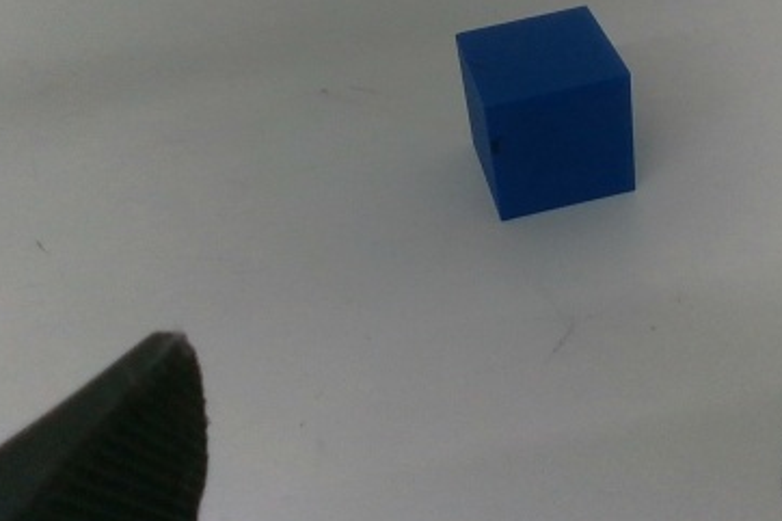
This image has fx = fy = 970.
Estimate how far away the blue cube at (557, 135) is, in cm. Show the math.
Actual span ≈ 6.9 cm
Endpoints: (532, 19), (573, 204)
Span in the image = √((573 − 532)² + (204 − 19)²) = 189 px
Distance = focal length × actual span / span in the image = 970 × 6.9 / 189 = 35.4 cm
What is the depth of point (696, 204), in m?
0.341
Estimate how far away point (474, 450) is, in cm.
27.2
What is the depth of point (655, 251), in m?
0.325
